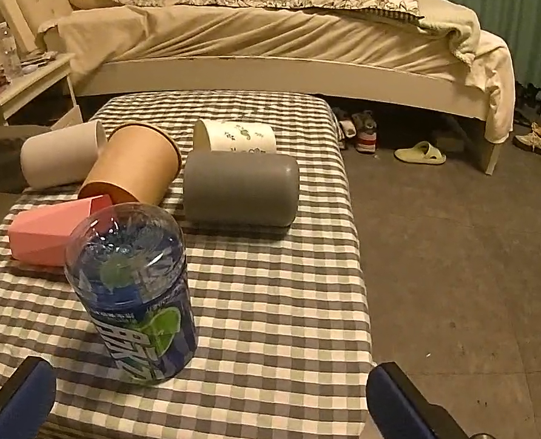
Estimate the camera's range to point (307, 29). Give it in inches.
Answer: 48.7 in.
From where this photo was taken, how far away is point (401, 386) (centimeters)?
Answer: 8.9 cm.
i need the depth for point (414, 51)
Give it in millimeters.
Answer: 1242 mm.
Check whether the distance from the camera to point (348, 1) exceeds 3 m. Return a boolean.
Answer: False
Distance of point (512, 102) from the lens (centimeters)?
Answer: 126.8 cm.
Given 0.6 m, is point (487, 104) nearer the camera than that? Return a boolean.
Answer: False
